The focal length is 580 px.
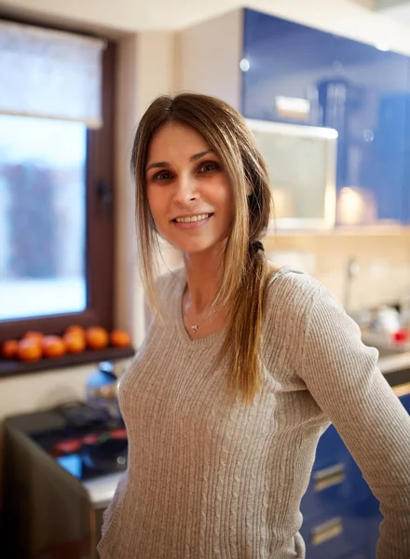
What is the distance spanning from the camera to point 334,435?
2.04 m

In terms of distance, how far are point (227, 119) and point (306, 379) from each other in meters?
0.46

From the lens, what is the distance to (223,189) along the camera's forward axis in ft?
3.34

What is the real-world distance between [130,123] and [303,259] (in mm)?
1023

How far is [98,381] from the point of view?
190 centimetres

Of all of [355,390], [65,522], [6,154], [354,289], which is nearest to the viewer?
[355,390]

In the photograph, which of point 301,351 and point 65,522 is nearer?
point 301,351

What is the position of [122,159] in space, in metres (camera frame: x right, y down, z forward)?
(-0.32, -0.47, 2.25)

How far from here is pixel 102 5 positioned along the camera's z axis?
2.01m

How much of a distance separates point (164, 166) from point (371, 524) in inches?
69.2

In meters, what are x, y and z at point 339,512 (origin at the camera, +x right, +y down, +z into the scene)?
(0.48, 0.84, 2.08)

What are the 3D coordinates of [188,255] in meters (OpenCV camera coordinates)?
(-0.03, -0.05, 1.16)

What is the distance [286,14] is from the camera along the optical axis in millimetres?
2496

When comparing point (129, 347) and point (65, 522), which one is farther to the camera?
point (129, 347)

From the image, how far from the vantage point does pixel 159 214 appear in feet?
3.56

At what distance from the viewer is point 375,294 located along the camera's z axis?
10.4 feet

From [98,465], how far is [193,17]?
1.67m

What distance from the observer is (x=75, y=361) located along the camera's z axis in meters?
2.06

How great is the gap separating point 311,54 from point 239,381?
5.36 ft

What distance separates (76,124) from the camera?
2166 millimetres

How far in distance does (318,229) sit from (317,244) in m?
0.57

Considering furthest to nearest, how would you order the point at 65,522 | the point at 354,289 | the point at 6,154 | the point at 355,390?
1. the point at 354,289
2. the point at 6,154
3. the point at 65,522
4. the point at 355,390
